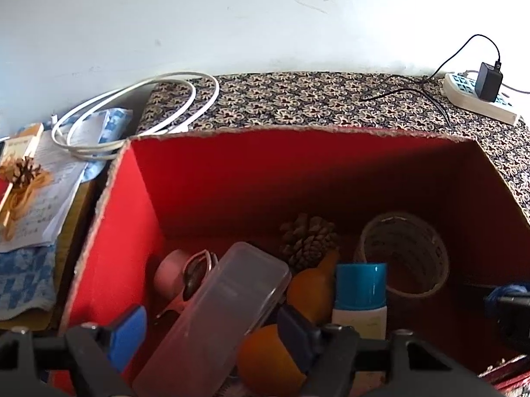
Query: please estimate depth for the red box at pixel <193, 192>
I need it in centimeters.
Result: The camera is 26.7 centimeters from the red box at pixel <193, 192>.
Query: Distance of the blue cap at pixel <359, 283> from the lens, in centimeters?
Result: Its depth is about 19.5 centimeters.
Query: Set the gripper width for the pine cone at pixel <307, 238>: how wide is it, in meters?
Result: I'd estimate 0.051 meters.
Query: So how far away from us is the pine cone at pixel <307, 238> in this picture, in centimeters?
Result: I'd estimate 25.4 centimeters.
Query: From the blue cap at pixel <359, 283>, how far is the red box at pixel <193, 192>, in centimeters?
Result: Just about 15.0 centimeters.
